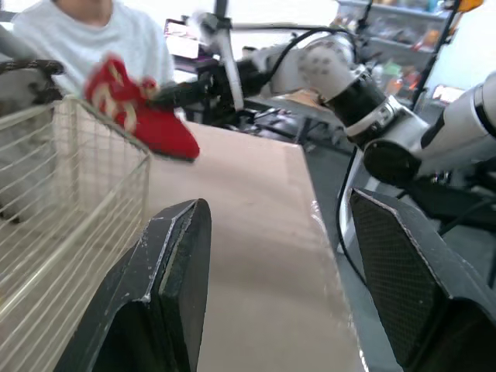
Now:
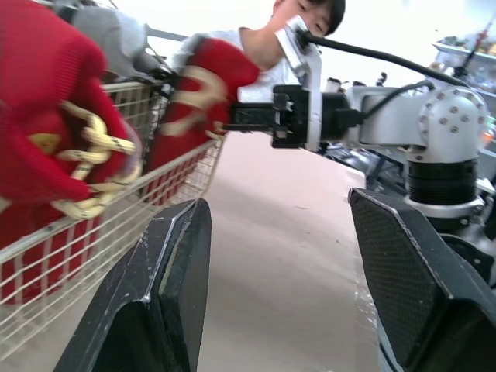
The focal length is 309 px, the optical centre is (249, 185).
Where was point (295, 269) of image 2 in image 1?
[262, 282]
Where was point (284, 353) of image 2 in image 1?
out of view
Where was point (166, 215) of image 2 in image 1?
on the gripper
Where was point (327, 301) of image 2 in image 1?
[303, 312]
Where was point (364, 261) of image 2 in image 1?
on the gripper
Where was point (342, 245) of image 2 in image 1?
[302, 237]
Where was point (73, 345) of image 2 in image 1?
on the gripper
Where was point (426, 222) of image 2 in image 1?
on the gripper
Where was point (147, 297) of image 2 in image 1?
on the gripper
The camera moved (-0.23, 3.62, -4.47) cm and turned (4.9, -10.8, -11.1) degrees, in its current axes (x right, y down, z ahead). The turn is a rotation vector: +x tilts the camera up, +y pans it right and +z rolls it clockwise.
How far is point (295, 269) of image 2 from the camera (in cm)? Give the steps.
Same point in image 1: (262, 282)
Lens distortion: small
Corrected for the turn = (262, 282) rotated by (-4.9, 10.8, 11.1) degrees = (300, 321)
Disparity in y = 321 - 269 = 52 px
Pixels from centre = 321 - 185 = 136 px
Depth = (focal length * move down - pixels from centre * move ahead) / disparity = (309 * 3.62 - 136 * (-4.47)) / 52 = (1118.58 - (-607.92)) / 52 = 1726.5 / 52 = 33.2 cm
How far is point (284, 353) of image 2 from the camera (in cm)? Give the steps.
Same point in image 1: out of view, so can't triangulate
Estimated depth ≈ 23.1 cm
